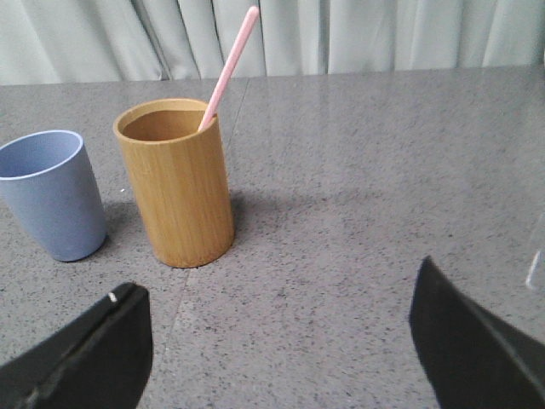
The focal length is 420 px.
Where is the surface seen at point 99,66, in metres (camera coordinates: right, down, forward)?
(-0.309, -0.231, 0.765)

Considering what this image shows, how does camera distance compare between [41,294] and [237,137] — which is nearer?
[41,294]

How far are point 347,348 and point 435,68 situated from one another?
57.1cm

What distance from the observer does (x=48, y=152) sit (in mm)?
394

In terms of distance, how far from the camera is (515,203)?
1.386ft

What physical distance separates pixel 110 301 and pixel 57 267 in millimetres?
340

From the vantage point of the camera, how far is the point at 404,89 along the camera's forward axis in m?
0.660

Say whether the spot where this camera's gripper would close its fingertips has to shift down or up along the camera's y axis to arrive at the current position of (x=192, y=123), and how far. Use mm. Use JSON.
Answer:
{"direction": "up", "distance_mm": 95}

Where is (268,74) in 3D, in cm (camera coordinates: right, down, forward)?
(-0.2, -21.3, 74.7)

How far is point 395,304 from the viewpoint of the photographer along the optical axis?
0.334 m

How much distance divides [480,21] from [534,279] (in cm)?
49.1

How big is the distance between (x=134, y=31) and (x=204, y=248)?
1.624ft

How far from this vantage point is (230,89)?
2.329 ft

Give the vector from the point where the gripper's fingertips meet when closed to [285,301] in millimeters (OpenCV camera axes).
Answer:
(10, 55, 228)

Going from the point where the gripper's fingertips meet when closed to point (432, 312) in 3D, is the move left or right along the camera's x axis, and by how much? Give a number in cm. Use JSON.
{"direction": "right", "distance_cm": 3.6}

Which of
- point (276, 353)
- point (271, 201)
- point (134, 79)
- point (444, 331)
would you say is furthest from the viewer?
point (134, 79)

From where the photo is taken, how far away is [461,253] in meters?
0.374

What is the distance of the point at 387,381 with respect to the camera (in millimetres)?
285

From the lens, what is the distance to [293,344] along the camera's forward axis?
1.024ft

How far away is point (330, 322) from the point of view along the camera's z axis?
0.325 m

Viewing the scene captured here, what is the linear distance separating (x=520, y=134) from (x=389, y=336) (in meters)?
0.359

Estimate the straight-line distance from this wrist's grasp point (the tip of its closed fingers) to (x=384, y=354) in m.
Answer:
0.216

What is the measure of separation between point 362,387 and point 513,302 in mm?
142

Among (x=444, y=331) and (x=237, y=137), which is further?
(x=237, y=137)

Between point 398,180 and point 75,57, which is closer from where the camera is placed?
point 398,180

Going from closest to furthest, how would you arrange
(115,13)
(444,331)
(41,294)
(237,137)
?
1. (444,331)
2. (41,294)
3. (237,137)
4. (115,13)

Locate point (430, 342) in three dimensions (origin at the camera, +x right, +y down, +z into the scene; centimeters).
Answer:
(3.9, 3.6, 10.3)
